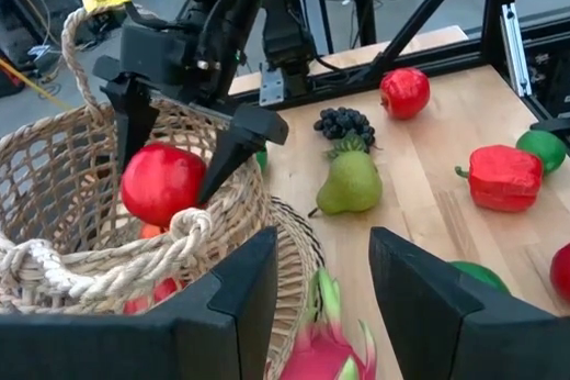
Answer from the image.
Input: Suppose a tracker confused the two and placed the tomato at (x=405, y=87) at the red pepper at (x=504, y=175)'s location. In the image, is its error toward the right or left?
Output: Right
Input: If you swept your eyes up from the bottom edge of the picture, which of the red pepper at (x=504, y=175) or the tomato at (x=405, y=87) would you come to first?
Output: The red pepper
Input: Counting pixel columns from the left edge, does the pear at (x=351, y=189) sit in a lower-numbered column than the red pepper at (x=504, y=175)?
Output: Yes
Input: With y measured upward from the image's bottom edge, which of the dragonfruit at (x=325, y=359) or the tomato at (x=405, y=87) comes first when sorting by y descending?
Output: The tomato
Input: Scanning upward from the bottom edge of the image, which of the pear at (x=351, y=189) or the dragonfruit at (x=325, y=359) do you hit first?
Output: The dragonfruit
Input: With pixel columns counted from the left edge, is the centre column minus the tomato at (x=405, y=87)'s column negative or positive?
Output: Negative
